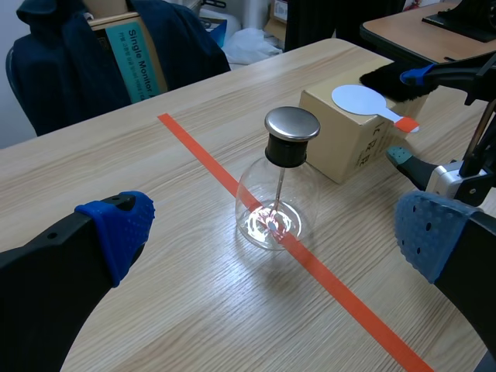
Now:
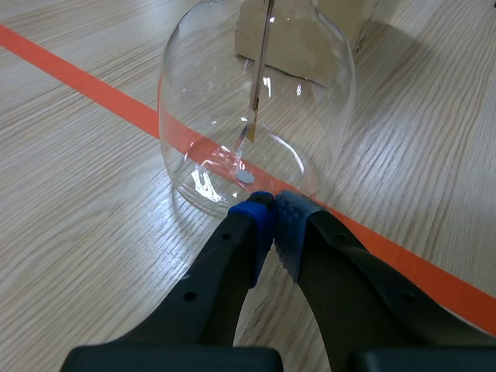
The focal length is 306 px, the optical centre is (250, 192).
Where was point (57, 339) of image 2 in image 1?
[182, 274]
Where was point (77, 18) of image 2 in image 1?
[209, 116]
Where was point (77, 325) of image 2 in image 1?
[189, 271]
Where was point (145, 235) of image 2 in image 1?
[220, 243]
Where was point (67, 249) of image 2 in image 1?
[189, 241]
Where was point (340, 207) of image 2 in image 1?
[314, 252]
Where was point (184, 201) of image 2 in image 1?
[240, 233]
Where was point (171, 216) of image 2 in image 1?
[233, 238]
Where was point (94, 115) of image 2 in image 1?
[209, 180]
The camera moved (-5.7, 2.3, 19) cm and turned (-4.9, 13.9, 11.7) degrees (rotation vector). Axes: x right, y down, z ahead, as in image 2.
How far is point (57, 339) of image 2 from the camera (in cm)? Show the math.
Match in image 1: (182, 274)
Lens distortion: small
Without the rotation = (182, 274) rotated by (4.9, -13.9, -11.7) degrees = (118, 273)
Disparity in y = 273 − 339 = -66 px
Pixels from centre = 273 − 192 = 81 px
Depth = (focal length × move down − pixels from centre × move ahead) ÷ disparity = (306 × 2.3 − 81 × 19) ÷ (-66) = (703.8 − 1539) ÷ (-66) = -835.2 ÷ (-66) = 12.7 cm
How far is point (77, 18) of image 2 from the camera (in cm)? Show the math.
Match in image 1: (209, 116)
Lens distortion: small
Without the rotation = (209, 116) rotated by (4.9, -13.9, -11.7) degrees = (108, 100)
Disparity in y = 100 − 18 = 82 px
Pixels from centre = 100 − 192 = -92 px
Depth = (focal length × move down − pixels from centre × move ahead) ÷ disparity = (306 × 2.3 − (-92) × 19) ÷ 82 = (703.8 − (-1748)) ÷ 82 = 2451.8 ÷ 82 = 29.9 cm
